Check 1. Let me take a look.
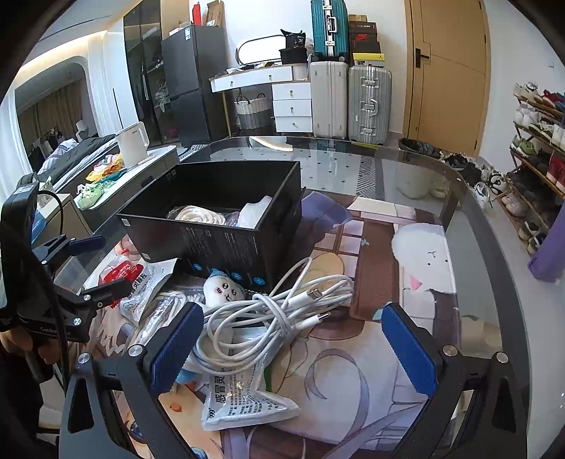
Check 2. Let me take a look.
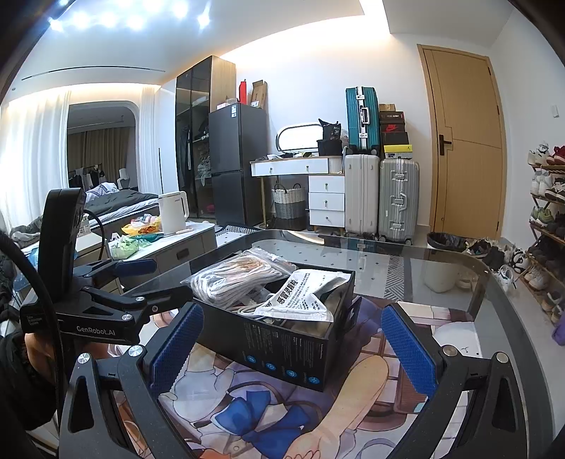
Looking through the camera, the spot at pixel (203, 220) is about 2844 mm away.
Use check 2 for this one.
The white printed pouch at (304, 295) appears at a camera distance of 193 mm.
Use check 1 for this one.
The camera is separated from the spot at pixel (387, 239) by 233 mm.
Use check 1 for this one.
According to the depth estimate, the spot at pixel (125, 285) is 151 mm from the camera.
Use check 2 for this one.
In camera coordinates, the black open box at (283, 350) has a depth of 164 mm.
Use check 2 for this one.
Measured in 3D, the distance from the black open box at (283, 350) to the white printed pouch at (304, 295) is 53 mm.
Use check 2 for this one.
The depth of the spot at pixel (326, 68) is 1848 mm.
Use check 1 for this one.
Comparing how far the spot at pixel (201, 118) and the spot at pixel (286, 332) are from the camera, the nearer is the spot at pixel (286, 332).
